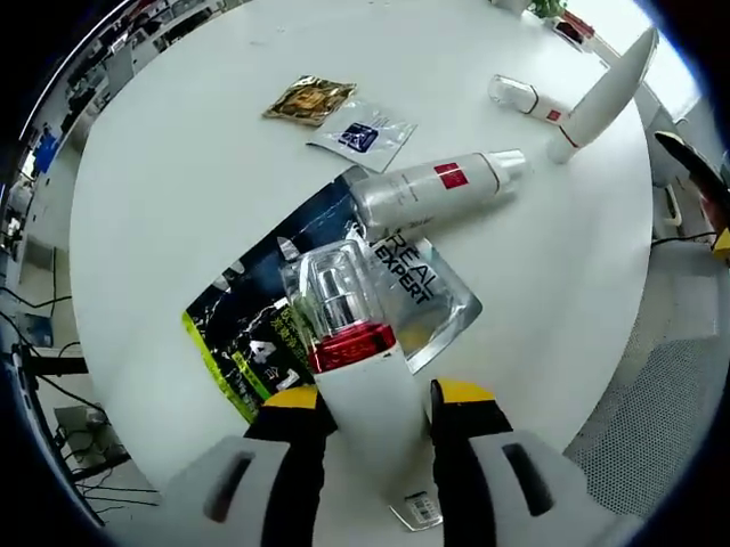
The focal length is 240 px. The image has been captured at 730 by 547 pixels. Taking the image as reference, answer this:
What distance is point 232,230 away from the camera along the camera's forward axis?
14.2cm

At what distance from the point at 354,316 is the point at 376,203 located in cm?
5.3

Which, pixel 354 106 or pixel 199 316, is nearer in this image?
pixel 199 316

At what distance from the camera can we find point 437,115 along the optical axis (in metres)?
0.164

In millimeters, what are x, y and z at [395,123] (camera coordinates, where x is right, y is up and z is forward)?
(19, 115, 159)

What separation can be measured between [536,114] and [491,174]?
15.4 centimetres

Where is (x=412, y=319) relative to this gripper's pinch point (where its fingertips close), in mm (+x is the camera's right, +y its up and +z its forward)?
(25, 25, 5)

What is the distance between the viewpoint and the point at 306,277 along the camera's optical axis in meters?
0.103

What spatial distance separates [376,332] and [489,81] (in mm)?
284

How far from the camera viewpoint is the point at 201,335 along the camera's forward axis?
126mm

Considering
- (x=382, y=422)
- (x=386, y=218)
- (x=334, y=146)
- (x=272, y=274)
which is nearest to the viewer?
(x=382, y=422)

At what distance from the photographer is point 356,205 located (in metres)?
0.115

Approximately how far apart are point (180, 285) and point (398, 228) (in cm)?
15.5

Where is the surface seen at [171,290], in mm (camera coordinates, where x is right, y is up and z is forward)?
(-148, -13, 134)

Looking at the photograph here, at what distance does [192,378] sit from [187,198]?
5.47 inches

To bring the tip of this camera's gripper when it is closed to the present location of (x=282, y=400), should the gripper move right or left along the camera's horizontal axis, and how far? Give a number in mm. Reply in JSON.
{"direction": "left", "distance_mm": 34}

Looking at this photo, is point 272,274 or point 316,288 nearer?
point 316,288

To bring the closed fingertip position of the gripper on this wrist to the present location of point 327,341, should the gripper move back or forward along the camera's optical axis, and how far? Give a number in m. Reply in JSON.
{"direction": "back", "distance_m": 0.031}

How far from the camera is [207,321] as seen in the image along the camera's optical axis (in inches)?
5.02

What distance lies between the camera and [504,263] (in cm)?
14.0

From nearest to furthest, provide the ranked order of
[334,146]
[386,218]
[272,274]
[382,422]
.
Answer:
[382,422] → [386,218] → [272,274] → [334,146]

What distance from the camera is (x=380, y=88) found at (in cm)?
17.0

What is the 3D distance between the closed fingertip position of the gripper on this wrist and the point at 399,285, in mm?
48

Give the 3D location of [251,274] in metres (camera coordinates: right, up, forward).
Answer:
(-0.072, -0.001, 0.133)

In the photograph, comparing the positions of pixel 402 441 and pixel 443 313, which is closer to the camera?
pixel 402 441

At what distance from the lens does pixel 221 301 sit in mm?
130

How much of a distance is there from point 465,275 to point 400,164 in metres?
0.085
